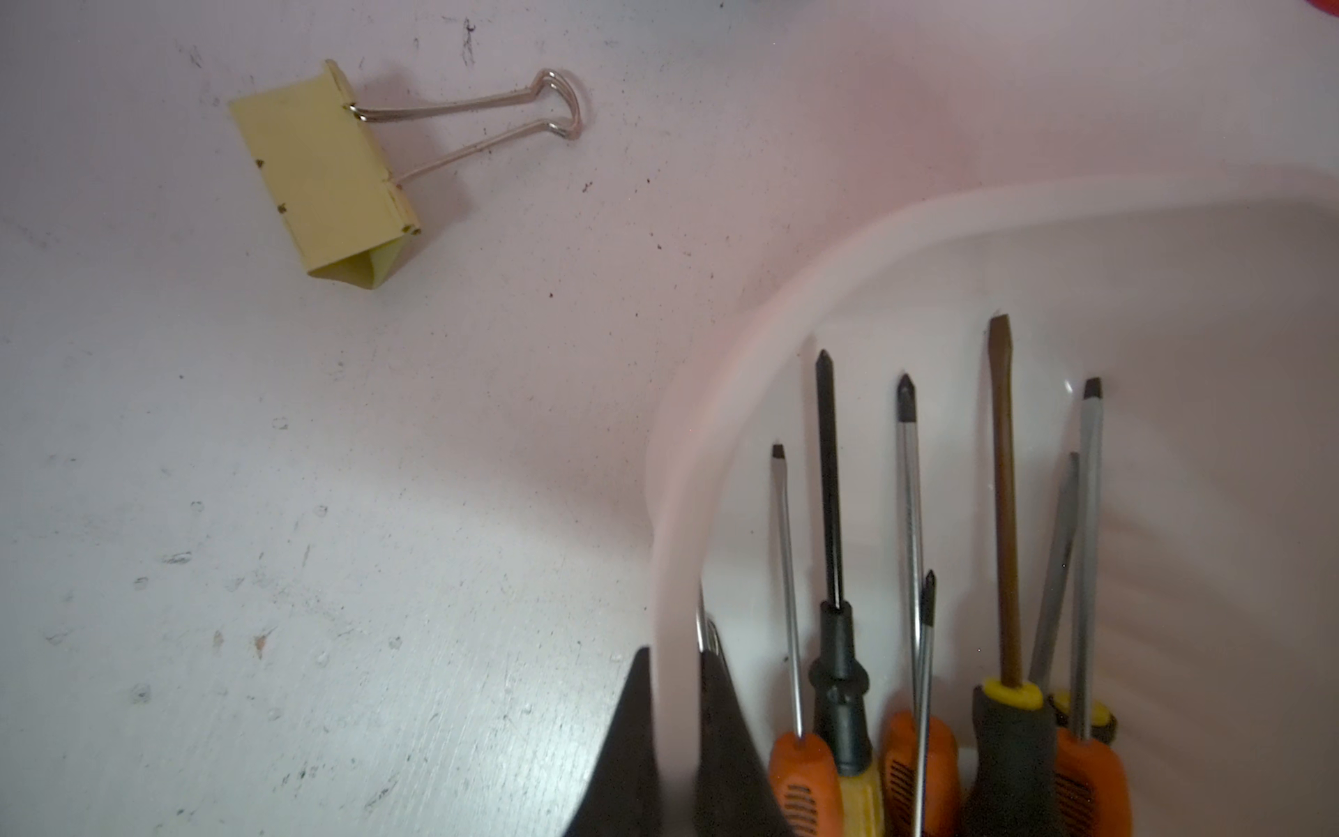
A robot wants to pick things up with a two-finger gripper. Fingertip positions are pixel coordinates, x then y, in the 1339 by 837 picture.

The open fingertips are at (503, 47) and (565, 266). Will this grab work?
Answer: No

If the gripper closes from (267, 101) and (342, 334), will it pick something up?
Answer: Yes

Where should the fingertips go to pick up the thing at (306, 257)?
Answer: [[254, 89], [460, 298]]

